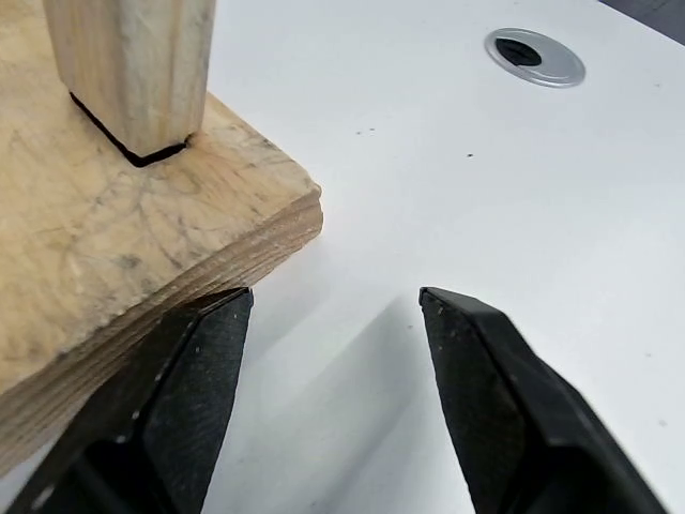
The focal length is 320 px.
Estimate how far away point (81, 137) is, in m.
0.100
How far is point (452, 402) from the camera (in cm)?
7.6
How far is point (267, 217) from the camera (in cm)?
9.7
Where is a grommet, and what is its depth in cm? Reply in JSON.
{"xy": [532, 56], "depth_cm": 21.9}
